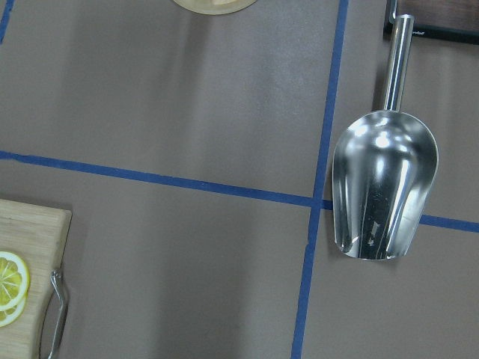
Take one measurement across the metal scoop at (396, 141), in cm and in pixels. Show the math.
Real span ≈ 8.7 cm
Opposite edges: (349, 125), (438, 156)
Span in pixels = sqrt((438 - 349)^2 + (156 - 125)^2) = 94 px
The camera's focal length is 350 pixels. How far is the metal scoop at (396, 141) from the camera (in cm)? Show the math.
Distance from the camera = focal length * real span / span in pixels = 350 * 8.7 / 94 = 32.4 cm
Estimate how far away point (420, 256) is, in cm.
35.4
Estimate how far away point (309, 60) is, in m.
0.390
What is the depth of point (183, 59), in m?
0.398
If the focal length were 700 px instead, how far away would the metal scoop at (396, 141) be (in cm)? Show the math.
Distance from the camera = focal length * real span / span in pixels = 700 * 8.7 / 94 = 64.8 cm
